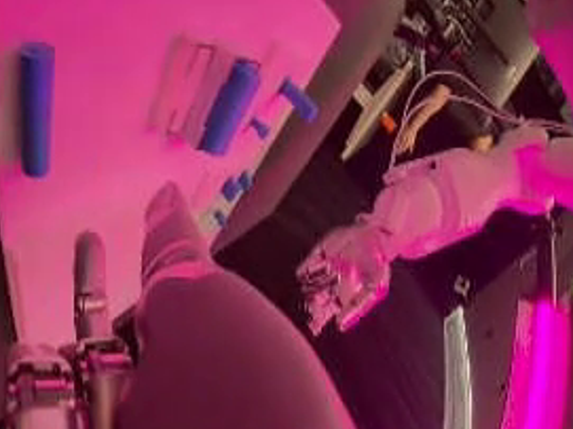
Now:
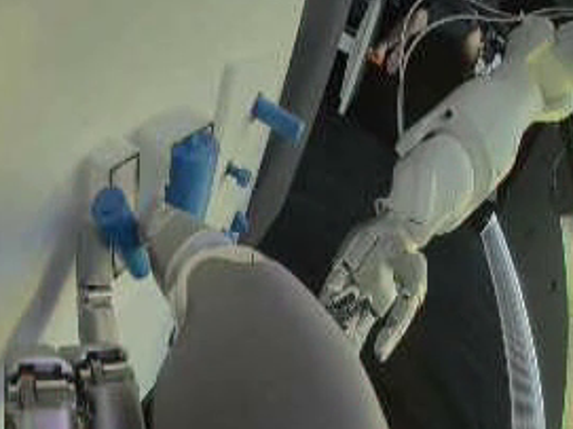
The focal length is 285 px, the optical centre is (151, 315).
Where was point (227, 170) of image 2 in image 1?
[252, 121]
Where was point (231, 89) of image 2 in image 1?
[272, 59]
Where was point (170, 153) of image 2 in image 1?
[230, 60]
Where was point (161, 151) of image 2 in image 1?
[227, 59]
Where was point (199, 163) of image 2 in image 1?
[248, 80]
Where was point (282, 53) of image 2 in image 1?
[311, 58]
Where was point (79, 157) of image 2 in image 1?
[178, 29]
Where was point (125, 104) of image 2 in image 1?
[213, 17]
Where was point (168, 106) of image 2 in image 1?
[233, 39]
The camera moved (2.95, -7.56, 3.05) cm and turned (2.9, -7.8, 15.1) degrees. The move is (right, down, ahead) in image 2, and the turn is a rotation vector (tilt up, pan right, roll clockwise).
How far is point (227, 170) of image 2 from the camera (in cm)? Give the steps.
Same point in image 1: (252, 121)
Lens distortion: too large to triangulate
Depth: about 22.2 cm
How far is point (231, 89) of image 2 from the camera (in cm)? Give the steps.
Same point in image 1: (272, 59)
Lens distortion: too large to triangulate
Depth: about 16.9 cm
